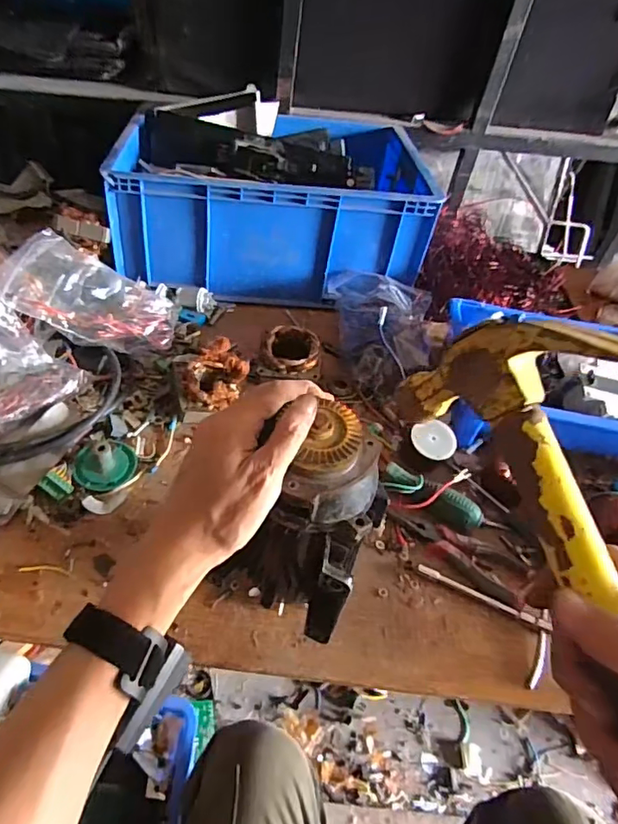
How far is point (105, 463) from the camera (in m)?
0.551
